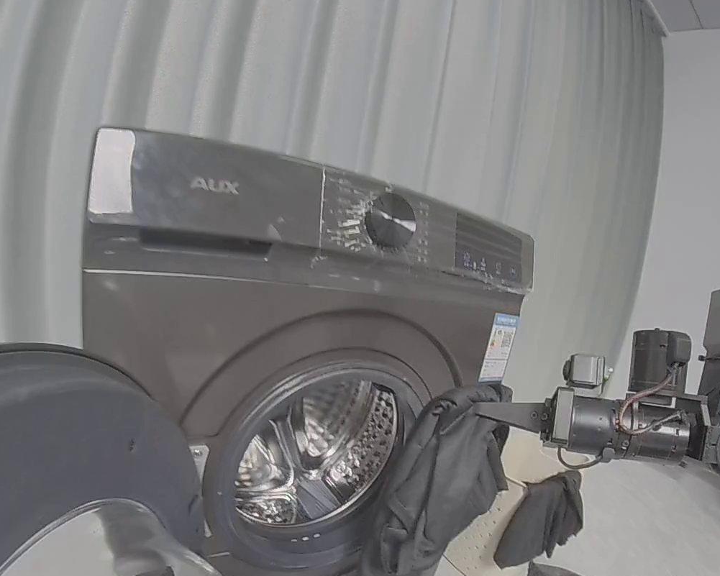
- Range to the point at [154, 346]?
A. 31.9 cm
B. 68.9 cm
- A
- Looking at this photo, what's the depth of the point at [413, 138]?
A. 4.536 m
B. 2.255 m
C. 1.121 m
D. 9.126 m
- C
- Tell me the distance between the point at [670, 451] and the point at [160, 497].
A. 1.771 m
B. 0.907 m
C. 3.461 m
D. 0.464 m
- D
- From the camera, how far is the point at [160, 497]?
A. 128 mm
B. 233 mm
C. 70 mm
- B
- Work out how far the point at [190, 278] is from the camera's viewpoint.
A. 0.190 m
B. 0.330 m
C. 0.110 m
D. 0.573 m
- B
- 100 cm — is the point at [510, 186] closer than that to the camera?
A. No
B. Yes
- A
